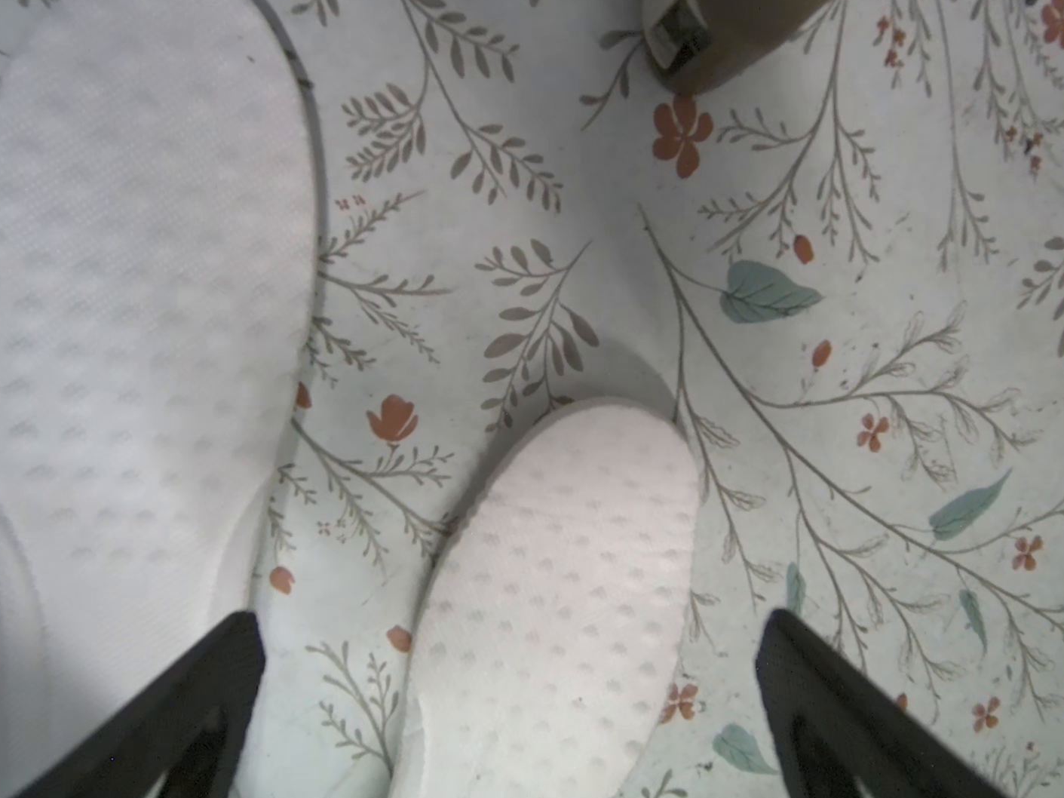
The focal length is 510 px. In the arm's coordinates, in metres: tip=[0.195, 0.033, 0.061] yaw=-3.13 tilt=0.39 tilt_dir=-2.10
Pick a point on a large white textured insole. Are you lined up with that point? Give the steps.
Large white textured insole: pixel (127, 299)
Going straight down, the gripper lands at: (476, 534)
Gap right in the picture: about -0.078 m
Gap up in the picture: about 0.058 m
Picture right, in the arm's axes = (cos(yaw), sin(yaw)) = (cos(-3.13), sin(-3.13)) = (-1.000, -0.012)
Picture up, in the arm's axes = (-sin(yaw), cos(yaw)) = (0.012, -1.000)
Move = gap right * picture right + gap up * picture up = -0.078 * (-1.000, -0.012) + 0.058 * (0.012, -1.000) = (0.079, -0.057) m
New position = tip + move = (0.195, 0.033) + (0.079, -0.057) = (0.274, -0.024) m
Length of the move = sqrt(0.079^2 + (-0.057)^2) = 0.097 m
Lined up (within 0.02 m)? 0.097 >= 0.02, so no
